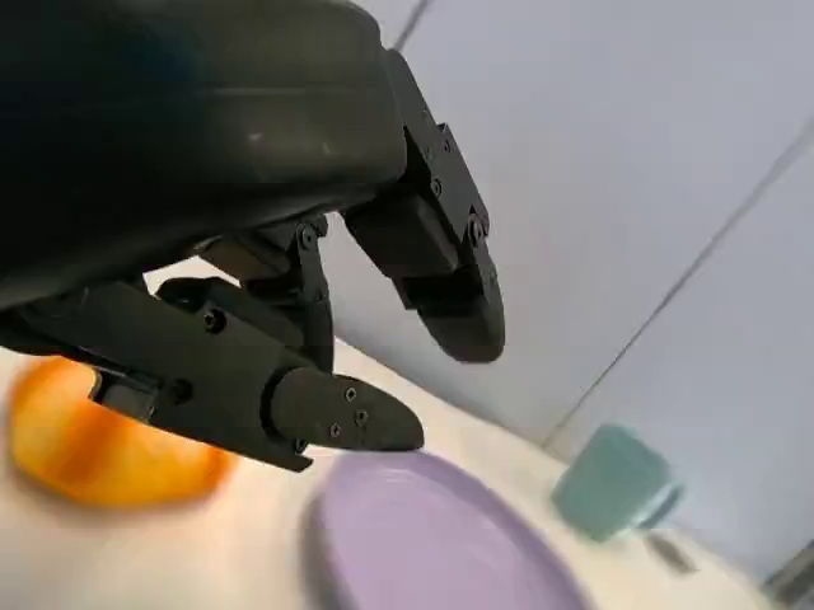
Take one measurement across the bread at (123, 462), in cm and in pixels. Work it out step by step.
Actual span ≈ 9.1 cm
Edges: (12, 394), (188, 501)
Span in the image = √((188 - 12)² + (501 - 394)²) = 206 px
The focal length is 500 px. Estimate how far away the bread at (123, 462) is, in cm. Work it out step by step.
Depth = focal length × actual span / span in the image = 500 × 9.1 / 206 = 22.1 cm
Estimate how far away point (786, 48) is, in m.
0.452
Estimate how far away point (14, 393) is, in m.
0.222
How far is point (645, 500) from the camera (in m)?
0.447
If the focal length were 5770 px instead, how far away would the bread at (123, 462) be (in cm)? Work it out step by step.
Depth = focal length × actual span / span in the image = 5770 × 9.1 / 206 = 254.9 cm
